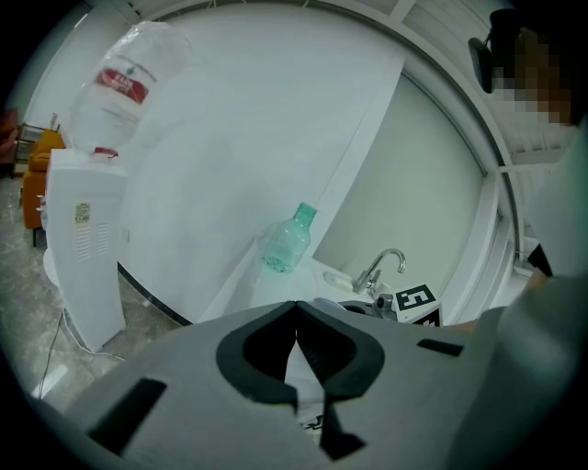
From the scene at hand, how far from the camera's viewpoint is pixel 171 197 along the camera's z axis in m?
0.542

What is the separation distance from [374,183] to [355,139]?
11.44 inches

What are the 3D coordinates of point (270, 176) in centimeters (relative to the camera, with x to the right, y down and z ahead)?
(-9.9, -23.9, 54.8)

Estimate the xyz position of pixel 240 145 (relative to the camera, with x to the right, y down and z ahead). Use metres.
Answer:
(-0.235, -0.385, 0.520)

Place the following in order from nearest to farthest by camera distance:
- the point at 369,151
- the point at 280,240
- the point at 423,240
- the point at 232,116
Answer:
the point at 280,240
the point at 232,116
the point at 369,151
the point at 423,240

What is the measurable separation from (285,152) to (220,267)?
59.6cm

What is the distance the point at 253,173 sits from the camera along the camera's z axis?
543 mm

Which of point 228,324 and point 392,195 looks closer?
point 228,324

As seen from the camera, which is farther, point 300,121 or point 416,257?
point 416,257

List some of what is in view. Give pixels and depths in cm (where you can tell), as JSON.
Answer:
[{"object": "chrome tap", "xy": [366, 277], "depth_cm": 56.8}, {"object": "white water dispenser", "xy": [84, 240]}, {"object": "teal see-through bottle", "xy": [289, 240]}]

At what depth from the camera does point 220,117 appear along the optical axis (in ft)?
1.609

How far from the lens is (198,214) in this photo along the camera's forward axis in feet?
1.845

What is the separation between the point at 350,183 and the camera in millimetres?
563

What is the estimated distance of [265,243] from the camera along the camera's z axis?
51.2 cm

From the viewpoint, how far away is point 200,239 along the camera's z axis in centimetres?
58.1

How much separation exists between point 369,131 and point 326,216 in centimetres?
47.2

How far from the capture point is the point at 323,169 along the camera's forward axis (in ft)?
1.806

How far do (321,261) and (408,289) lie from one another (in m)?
0.582
